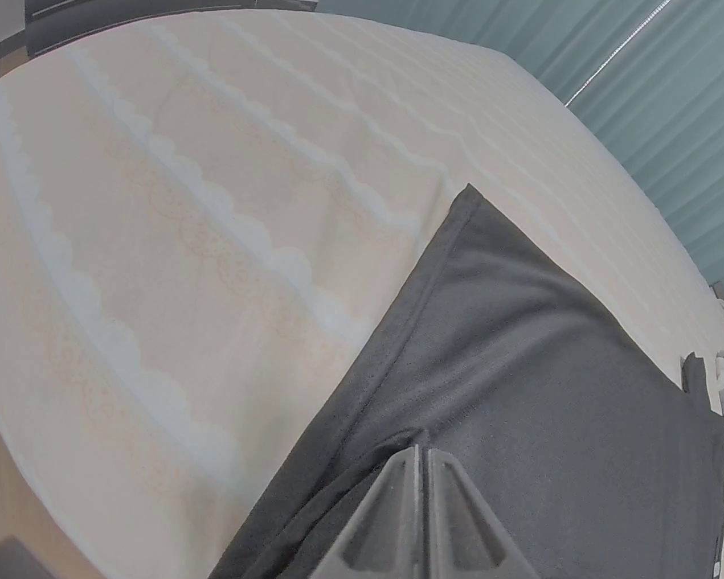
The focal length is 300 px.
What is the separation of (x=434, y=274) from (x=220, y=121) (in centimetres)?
17.5

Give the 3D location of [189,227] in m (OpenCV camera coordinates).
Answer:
(-0.085, -0.030, 0.138)

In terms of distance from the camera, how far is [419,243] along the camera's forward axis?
0.606 feet

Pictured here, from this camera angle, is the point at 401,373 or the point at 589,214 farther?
the point at 589,214

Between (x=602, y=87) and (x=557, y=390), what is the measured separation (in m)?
1.549

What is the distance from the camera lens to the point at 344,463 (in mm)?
109

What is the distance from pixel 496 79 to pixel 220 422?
74.4 centimetres

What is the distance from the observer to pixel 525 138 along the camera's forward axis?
37.8cm

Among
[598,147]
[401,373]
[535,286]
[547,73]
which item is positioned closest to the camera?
[401,373]

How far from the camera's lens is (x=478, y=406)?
0.137 m

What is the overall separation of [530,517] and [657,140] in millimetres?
1653

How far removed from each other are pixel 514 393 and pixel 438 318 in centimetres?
6.3

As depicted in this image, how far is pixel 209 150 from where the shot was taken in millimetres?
166

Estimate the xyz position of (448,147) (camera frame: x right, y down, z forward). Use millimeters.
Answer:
(79, -140, 264)

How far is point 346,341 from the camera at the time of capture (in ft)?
0.451

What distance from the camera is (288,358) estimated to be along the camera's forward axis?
0.125 meters

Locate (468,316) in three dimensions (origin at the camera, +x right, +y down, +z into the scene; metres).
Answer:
(0.062, 0.016, 0.165)

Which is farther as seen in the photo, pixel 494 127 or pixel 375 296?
pixel 494 127

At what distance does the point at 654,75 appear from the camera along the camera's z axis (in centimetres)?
70.8

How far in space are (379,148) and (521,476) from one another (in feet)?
0.800

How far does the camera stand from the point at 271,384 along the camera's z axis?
0.385ft

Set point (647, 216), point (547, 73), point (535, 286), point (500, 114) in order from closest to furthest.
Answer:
point (535, 286), point (500, 114), point (647, 216), point (547, 73)

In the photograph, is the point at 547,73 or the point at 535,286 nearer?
the point at 535,286
